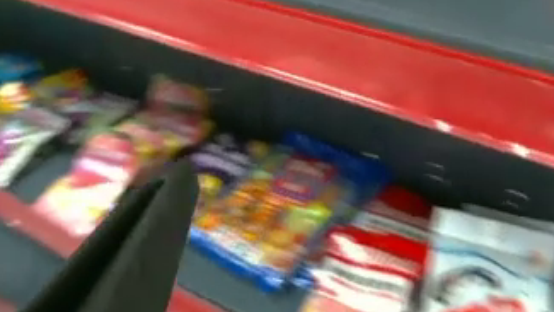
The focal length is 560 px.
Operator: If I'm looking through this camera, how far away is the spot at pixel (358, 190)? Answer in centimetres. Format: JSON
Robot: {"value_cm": 75.7}
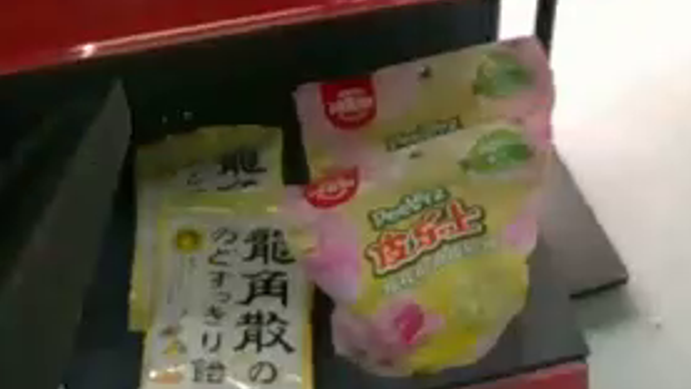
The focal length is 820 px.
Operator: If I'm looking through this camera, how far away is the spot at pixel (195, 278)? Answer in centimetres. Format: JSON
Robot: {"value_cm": 65.1}
